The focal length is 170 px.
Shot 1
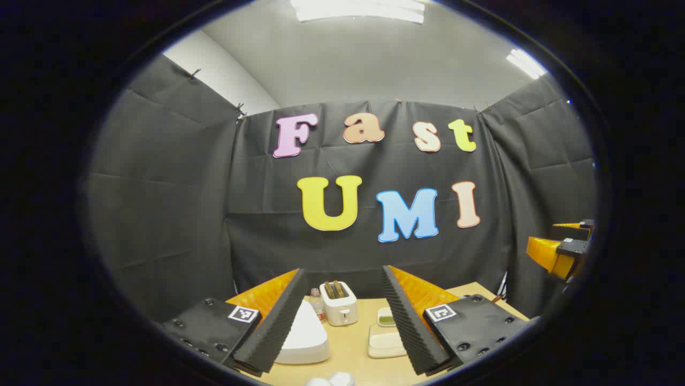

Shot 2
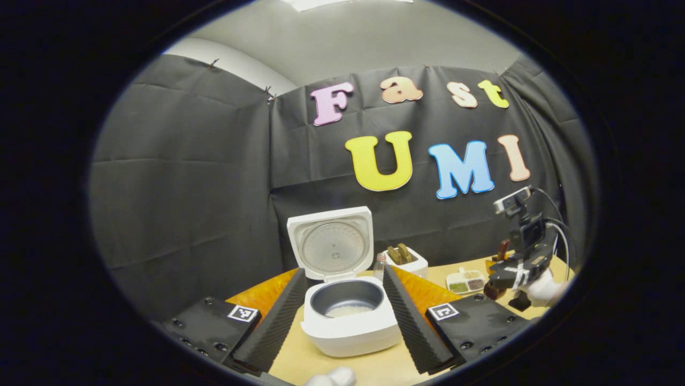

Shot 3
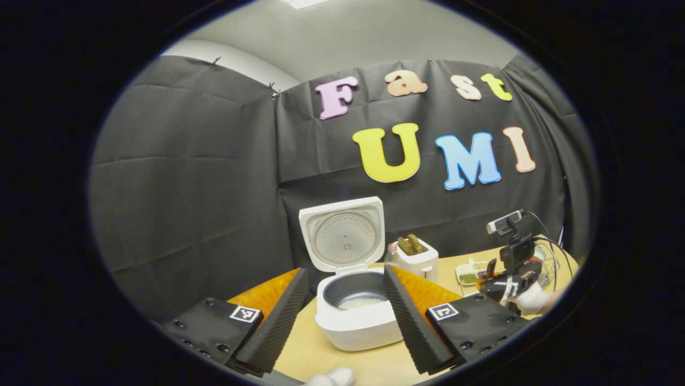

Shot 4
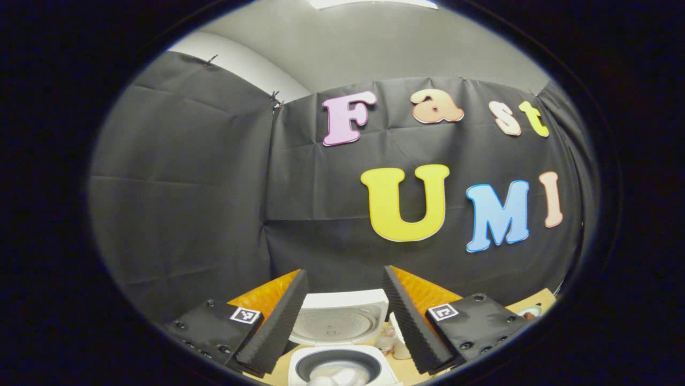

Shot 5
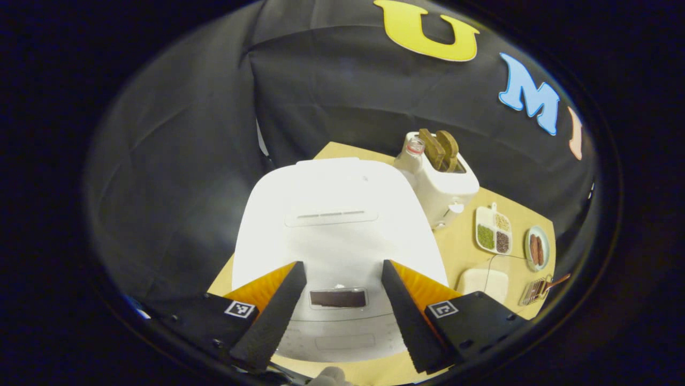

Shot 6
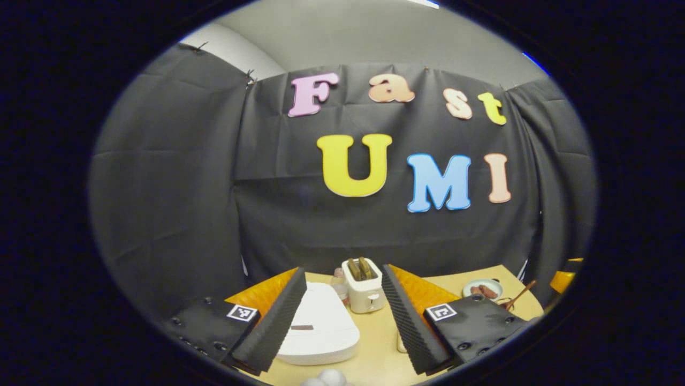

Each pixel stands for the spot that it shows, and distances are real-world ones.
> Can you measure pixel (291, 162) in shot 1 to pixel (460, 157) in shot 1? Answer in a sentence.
That's roughly 44.6 inches.
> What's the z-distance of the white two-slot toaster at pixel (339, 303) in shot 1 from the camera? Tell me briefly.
Looks like 22.3 inches.
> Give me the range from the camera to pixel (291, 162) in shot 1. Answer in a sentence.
I'd say 40.8 inches.
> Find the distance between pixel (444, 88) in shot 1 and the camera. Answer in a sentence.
I'd say 71.1 inches.
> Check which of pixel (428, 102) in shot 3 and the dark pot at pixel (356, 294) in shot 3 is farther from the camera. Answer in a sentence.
Pixel (428, 102) in shot 3 is the farther one.
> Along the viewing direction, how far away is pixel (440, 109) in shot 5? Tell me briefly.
Around 17.4 inches.
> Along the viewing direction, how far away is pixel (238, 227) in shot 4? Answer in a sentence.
I'd say 27.5 inches.
